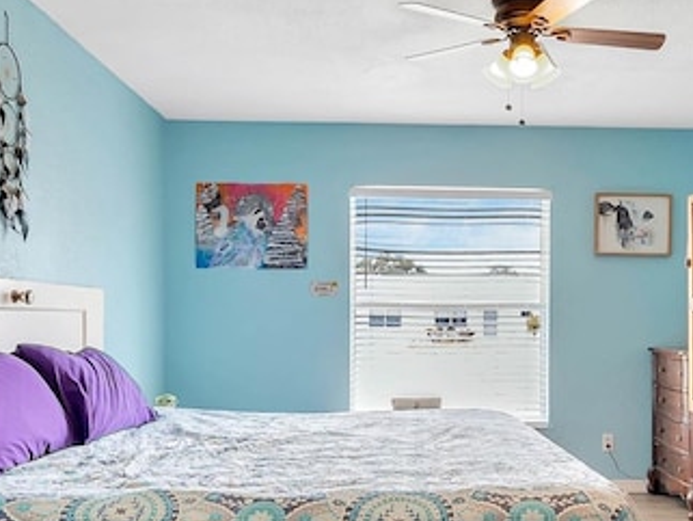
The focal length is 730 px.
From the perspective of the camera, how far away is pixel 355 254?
4810mm

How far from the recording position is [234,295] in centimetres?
477

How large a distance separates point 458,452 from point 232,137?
314 centimetres

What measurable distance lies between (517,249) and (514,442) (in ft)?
8.48

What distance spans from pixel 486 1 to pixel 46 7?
69.4 inches

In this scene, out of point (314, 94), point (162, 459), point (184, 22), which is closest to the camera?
point (162, 459)

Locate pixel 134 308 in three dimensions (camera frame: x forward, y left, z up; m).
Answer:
(4.28, 1.18, -0.28)

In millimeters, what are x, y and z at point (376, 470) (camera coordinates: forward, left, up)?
(1991, -86, -586)

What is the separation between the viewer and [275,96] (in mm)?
4242

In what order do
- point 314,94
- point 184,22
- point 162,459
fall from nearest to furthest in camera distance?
point 162,459
point 184,22
point 314,94

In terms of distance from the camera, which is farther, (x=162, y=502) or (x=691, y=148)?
(x=691, y=148)

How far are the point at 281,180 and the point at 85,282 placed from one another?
157cm

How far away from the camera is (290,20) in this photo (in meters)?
3.15

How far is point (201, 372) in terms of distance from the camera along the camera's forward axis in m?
4.76

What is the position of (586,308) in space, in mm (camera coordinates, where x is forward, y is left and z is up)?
(4679, -1599, -317)

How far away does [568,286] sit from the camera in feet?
15.4

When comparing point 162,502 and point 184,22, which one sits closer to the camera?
point 162,502

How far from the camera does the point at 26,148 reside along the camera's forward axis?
3.05 m

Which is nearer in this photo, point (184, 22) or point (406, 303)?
point (184, 22)

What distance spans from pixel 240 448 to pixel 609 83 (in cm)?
270

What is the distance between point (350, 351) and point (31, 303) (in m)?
2.23

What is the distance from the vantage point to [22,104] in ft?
9.82

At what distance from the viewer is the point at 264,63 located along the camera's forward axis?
3.70 metres
